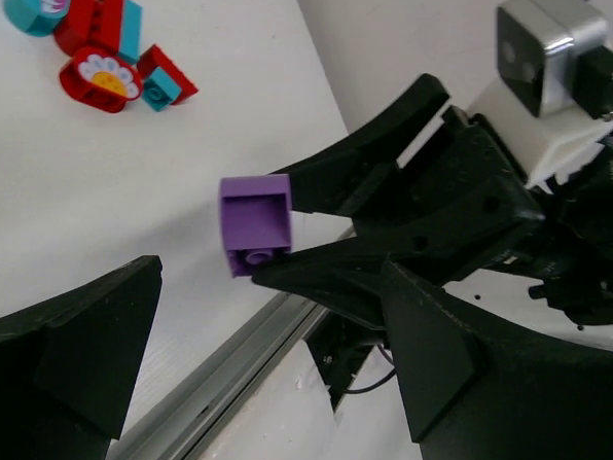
Question: Suppose a robot must pull the teal block at x=161, y=91, not push it, so it ends up further off-centre in the image. Which side of the teal block at x=161, y=91 should the gripper hold, right or left?
Answer: Left.

Question: If the purple brick at x=255, y=203 were pushed directly away from the teal block at x=161, y=91, would it move to the left or right in the image?
Answer: Right.

